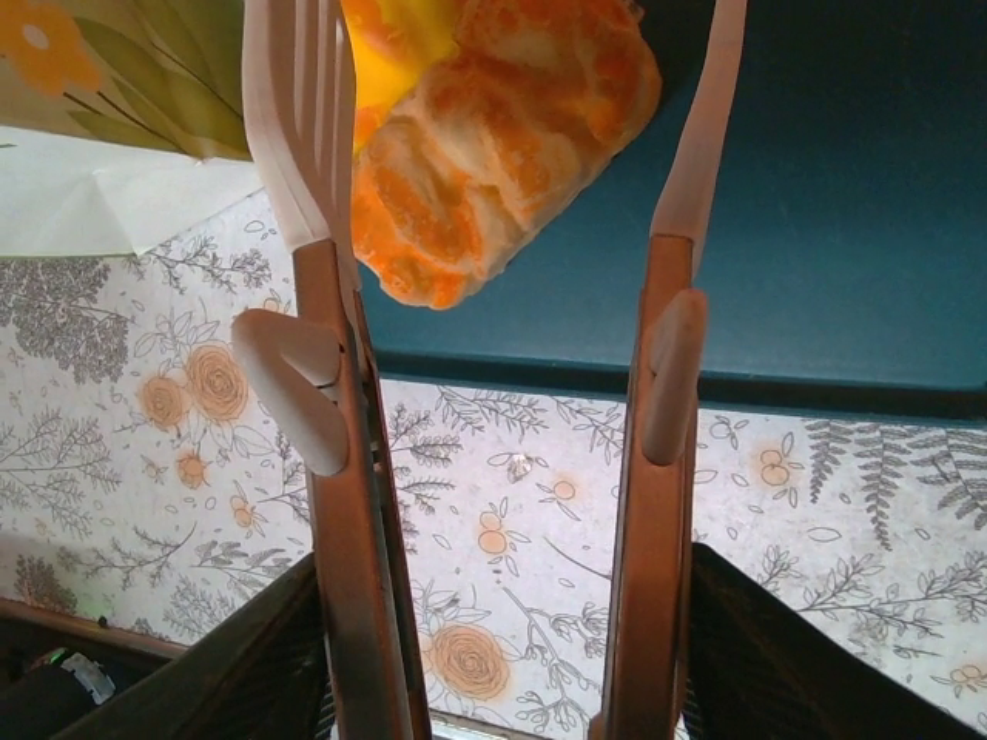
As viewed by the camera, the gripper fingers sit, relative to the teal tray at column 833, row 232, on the left.
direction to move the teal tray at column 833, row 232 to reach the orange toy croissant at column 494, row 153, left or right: left
